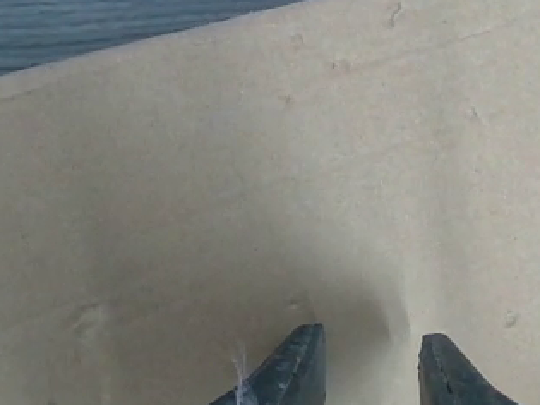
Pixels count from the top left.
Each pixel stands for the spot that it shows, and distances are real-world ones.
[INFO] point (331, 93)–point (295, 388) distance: 4.4 inches
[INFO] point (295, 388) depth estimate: 4.1 inches
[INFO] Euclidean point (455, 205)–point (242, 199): 2.7 inches
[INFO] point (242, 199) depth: 7.6 inches
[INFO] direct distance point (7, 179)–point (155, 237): 1.5 inches
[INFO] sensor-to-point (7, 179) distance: 6.9 inches
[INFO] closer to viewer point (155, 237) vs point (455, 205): point (155, 237)
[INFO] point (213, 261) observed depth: 7.3 inches
